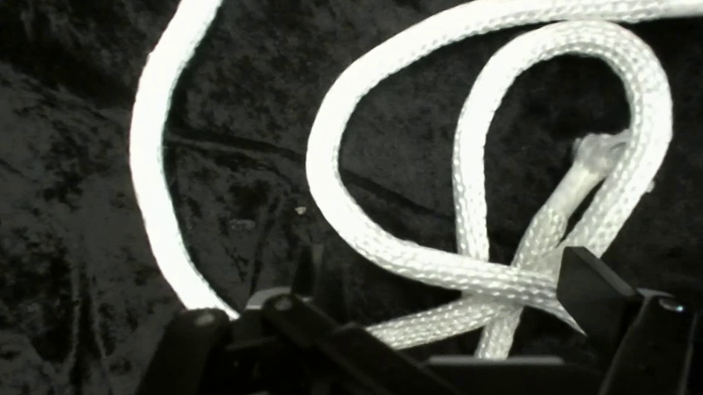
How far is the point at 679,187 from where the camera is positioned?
0.625ft

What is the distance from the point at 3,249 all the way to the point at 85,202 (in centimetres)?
4.9

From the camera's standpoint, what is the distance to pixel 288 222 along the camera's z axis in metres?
0.208

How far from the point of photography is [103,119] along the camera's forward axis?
0.212m

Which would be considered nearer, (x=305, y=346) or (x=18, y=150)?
(x=305, y=346)

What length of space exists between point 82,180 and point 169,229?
0.053m

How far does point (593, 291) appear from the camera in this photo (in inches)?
5.33

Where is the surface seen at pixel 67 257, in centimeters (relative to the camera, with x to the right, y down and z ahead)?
(-13.9, 2.9, 21.9)

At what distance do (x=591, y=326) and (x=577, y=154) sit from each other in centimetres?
8.3

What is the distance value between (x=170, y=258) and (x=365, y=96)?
0.117 metres

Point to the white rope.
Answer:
[325, 156]

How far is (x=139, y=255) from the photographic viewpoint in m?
0.216

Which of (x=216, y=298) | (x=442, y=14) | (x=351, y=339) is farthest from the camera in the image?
(x=216, y=298)

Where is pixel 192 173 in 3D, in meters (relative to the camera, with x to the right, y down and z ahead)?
(-0.075, -0.011, 0.211)

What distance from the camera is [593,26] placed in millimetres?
179

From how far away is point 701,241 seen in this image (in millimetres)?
191

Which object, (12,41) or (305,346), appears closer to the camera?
(305,346)

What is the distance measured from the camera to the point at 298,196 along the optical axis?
0.679 ft
